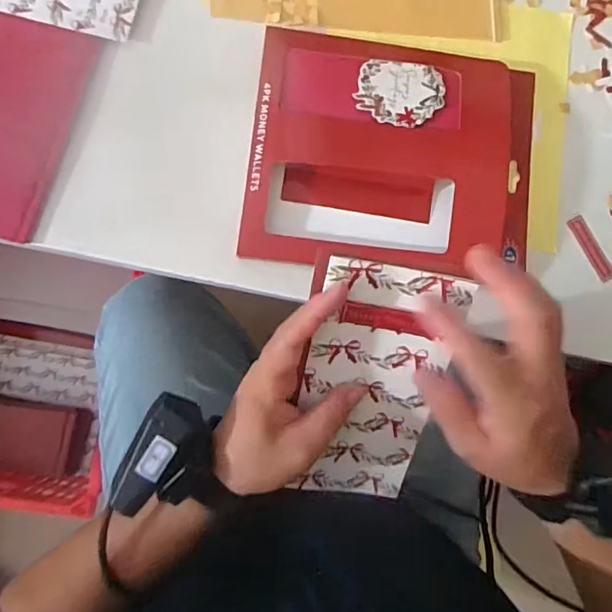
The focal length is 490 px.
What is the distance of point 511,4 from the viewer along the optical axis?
43.9 centimetres

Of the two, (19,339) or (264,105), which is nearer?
(264,105)

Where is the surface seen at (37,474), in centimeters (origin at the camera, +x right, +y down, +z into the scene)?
(-39.9, 25.0, 72.8)

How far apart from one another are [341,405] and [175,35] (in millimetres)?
343

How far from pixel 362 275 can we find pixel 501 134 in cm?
20.8

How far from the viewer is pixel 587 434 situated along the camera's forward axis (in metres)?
0.620

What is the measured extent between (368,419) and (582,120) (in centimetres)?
33.1

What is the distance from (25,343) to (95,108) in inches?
20.98

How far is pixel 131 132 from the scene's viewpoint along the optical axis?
0.421m

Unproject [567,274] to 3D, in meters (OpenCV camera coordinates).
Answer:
(0.223, -0.027, 0.418)

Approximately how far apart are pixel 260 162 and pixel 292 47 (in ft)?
0.339

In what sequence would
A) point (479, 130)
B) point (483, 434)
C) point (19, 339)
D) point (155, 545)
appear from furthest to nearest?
1. point (19, 339)
2. point (479, 130)
3. point (155, 545)
4. point (483, 434)

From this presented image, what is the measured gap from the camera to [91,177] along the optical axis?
41.0 cm

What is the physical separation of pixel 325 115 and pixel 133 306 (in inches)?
10.84

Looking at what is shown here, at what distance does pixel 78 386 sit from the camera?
2.581 feet

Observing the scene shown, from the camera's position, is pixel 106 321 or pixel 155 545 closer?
pixel 155 545

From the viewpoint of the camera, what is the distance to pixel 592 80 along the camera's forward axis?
0.436m

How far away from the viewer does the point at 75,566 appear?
327 mm

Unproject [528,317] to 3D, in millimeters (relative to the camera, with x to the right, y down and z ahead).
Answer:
(122, 6, 268)

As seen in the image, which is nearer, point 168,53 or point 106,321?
point 168,53

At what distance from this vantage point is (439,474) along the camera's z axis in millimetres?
482

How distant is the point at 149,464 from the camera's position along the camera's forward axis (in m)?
0.285

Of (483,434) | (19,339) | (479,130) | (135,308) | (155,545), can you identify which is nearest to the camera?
(483,434)
